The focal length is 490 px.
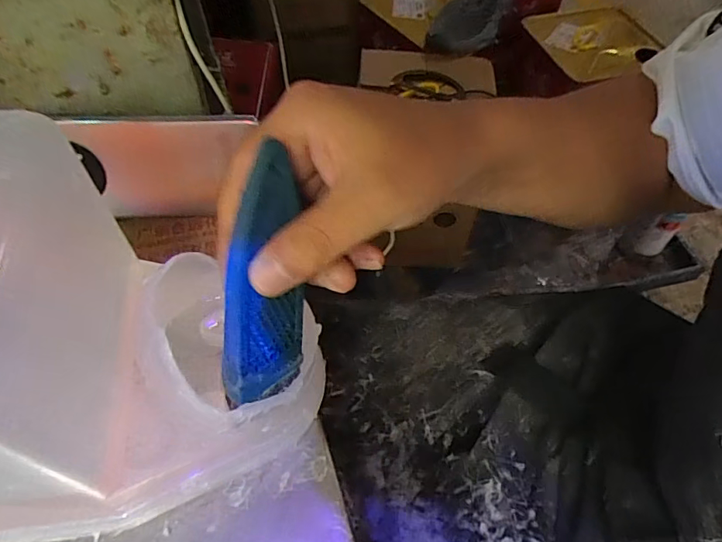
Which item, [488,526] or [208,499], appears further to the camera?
[488,526]

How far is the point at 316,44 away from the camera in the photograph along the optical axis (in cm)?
115.3

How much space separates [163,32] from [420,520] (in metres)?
0.39

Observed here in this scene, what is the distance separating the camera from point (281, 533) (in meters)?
0.26

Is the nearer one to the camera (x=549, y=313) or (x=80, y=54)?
(x=80, y=54)

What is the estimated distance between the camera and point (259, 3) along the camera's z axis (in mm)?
998

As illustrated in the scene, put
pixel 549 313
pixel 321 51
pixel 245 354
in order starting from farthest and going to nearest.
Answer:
pixel 321 51, pixel 549 313, pixel 245 354

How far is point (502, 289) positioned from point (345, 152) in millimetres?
926

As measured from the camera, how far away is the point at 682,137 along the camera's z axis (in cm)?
30.8

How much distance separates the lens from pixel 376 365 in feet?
1.38

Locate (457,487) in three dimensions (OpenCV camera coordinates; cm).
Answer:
(7.3, 16.3, 37.2)

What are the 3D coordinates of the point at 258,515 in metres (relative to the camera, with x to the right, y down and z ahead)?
(-0.056, 0.133, 0.269)

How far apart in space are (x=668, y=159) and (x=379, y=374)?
0.859 feet

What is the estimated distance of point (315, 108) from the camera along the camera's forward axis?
0.655 feet

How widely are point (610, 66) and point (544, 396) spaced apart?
32.39 inches

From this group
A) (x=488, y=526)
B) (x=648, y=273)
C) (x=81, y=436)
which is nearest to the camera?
(x=81, y=436)

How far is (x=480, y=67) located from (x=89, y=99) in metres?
0.81

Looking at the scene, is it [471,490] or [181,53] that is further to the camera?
[471,490]

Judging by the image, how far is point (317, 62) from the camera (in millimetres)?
1237

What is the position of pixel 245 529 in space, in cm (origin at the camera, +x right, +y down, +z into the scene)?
(-6.2, 13.9, 26.5)

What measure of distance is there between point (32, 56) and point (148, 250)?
0.14 metres

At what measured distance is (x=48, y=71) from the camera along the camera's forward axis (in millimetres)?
305

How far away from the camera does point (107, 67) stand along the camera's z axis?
1.035ft
